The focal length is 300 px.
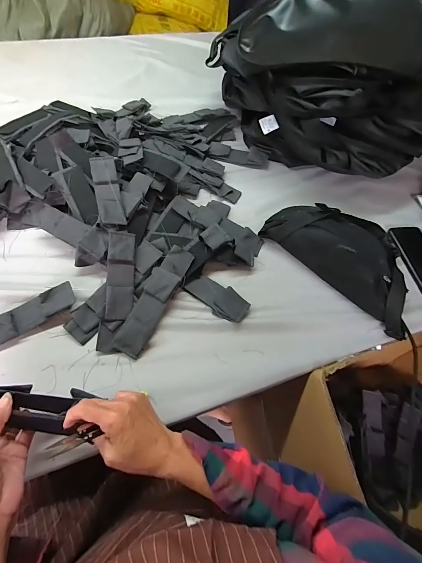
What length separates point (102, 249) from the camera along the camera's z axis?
50.9 centimetres

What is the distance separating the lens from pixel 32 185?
0.55m

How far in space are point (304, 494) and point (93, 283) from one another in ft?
1.41

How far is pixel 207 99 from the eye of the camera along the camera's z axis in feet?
2.70

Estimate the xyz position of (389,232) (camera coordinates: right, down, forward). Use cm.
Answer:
(39.0, -11.4, 66.1)

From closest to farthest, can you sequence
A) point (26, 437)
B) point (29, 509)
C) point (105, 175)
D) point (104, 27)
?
point (26, 437) < point (29, 509) < point (105, 175) < point (104, 27)

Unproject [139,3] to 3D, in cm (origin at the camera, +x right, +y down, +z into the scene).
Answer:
(-45.1, -175.9, 163.4)

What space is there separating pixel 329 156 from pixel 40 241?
618 mm

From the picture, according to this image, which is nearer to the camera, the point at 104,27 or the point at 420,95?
the point at 420,95

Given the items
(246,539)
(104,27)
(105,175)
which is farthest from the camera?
(104,27)

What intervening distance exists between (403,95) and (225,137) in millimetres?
389

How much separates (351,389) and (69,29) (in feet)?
6.66

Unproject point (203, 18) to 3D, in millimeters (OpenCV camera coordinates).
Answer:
(-51, -1762, 1763)

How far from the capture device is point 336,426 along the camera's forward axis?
471 millimetres

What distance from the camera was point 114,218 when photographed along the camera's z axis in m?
0.52

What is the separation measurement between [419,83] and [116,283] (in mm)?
678

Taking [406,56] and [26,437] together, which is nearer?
[26,437]

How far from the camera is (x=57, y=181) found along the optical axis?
53.9cm

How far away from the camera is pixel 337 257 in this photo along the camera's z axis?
579mm

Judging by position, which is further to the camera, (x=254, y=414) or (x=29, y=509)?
(x=254, y=414)

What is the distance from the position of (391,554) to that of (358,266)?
1.235 feet

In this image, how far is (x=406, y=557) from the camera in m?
0.31

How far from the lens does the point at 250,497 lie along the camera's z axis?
368mm
